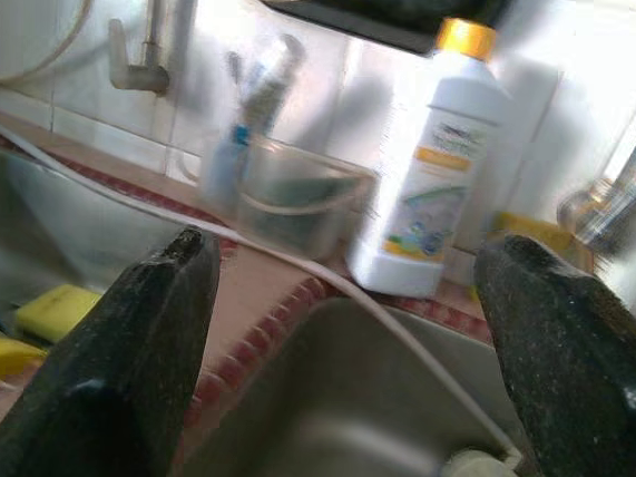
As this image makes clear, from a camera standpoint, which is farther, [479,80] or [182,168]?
[182,168]

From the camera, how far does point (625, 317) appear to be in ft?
0.221

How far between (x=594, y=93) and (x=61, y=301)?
0.563 meters

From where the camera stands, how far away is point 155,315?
0.067 meters

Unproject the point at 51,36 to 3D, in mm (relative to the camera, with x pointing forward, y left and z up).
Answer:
(550, 339, 258)

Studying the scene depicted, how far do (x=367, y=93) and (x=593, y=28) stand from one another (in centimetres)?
20.3

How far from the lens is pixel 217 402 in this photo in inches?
9.11

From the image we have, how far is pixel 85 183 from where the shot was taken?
478 mm

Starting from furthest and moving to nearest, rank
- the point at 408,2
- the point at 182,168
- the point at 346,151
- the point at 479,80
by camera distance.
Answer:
the point at 182,168, the point at 346,151, the point at 408,2, the point at 479,80

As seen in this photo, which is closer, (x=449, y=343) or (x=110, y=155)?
(x=449, y=343)

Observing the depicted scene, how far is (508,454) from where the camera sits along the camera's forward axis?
0.398m

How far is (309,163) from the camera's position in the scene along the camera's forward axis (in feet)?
1.245

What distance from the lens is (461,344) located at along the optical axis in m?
0.394

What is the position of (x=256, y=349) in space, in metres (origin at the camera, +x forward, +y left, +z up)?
(0.280, 0.039, -0.069)

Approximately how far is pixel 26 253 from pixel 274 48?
15.42 inches

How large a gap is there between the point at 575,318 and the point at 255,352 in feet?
0.760

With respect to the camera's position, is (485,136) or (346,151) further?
(346,151)

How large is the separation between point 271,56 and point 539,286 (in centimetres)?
36.7

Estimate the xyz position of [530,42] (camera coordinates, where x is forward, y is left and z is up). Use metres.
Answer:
(0.398, -0.191, 0.176)

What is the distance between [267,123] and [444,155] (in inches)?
7.22

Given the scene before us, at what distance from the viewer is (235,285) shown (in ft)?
1.128

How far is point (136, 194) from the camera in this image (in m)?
0.472

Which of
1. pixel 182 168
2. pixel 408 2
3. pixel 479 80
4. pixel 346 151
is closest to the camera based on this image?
pixel 479 80
